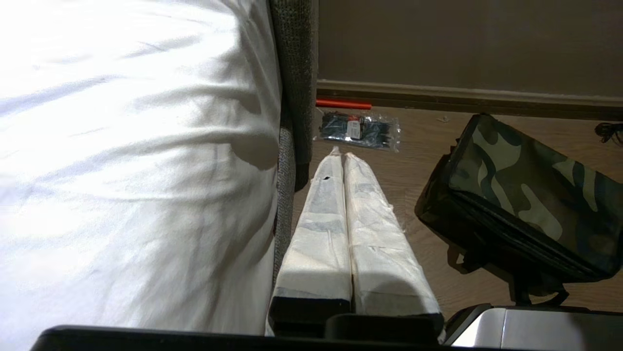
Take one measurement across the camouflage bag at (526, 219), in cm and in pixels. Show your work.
Physical size ≈ 25.4 cm
Endpoints: (501, 268), (560, 154)
Size in pixels = √((560 − 501)² + (268 − 154)²) = 128 px
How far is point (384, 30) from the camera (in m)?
0.653
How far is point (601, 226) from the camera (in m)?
0.551
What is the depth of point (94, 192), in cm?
14.8
